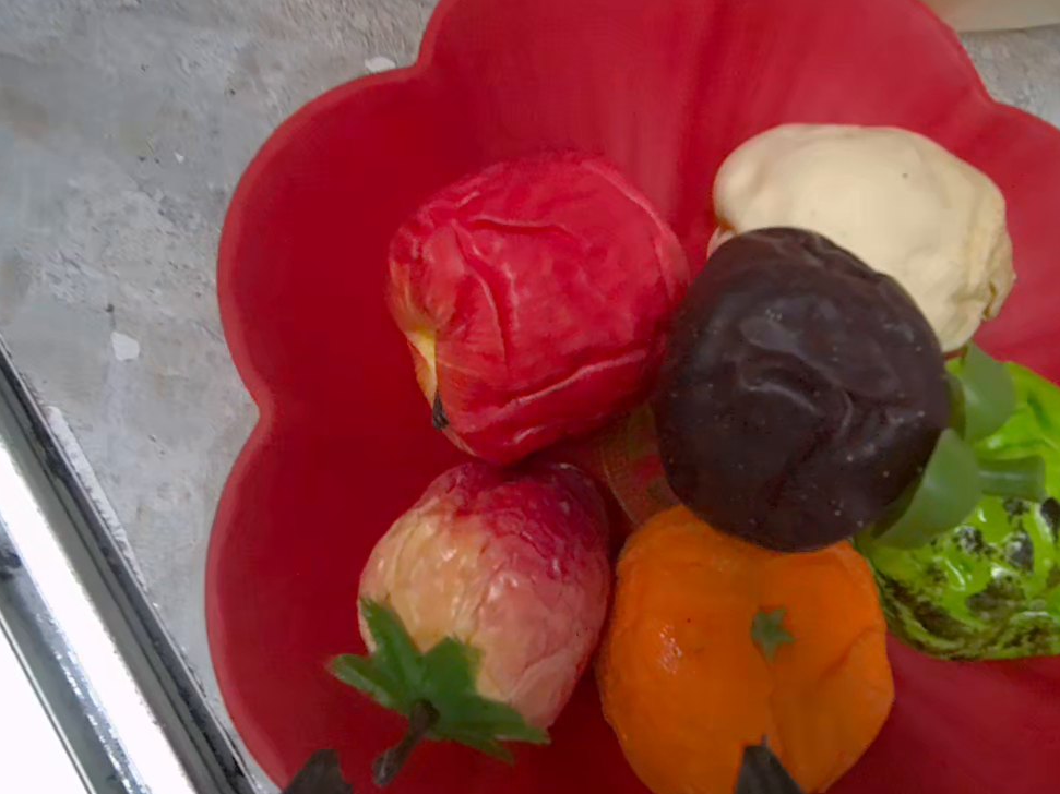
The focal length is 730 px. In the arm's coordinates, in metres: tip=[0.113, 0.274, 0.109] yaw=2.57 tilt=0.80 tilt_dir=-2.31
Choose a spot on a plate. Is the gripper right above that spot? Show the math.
Plate: pixel (547, 44)
Going straight down, the gripper lands at: (486, 741)
Offset right in the picture ≈ 0.015 m
Offset up in the picture ≈ 0.163 m
Picture right, in the arm's axes = (cos(yaw), sin(yaw)) = (cos(2.57), sin(2.57)) = (-0.841, 0.541)
Picture up, in the arm's axes = (-sin(yaw), cos(yaw)) = (-0.541, -0.841)
Move = offset right × picture right + offset up × picture up = 0.015 × (-0.841, 0.541) + 0.163 × (-0.541, -0.841) = (-0.101, -0.129) m
Target = tip + move = (0.113, 0.274) + (-0.101, -0.129) = (0.012, 0.145) m
Distance to move = √((-0.101)² + (-0.129)²) = 0.164 m
Lined up (within 0.02 m)? 0.164 ≥ 0.02, so no
